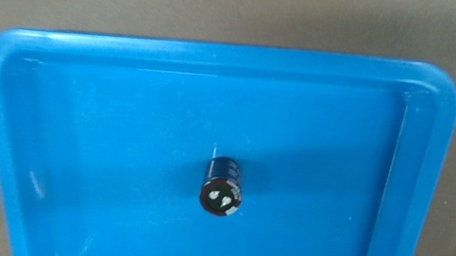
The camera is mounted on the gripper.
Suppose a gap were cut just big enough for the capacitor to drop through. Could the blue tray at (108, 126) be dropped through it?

No.

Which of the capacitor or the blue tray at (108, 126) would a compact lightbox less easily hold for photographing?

The blue tray.

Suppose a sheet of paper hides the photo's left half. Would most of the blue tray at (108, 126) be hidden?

Yes.

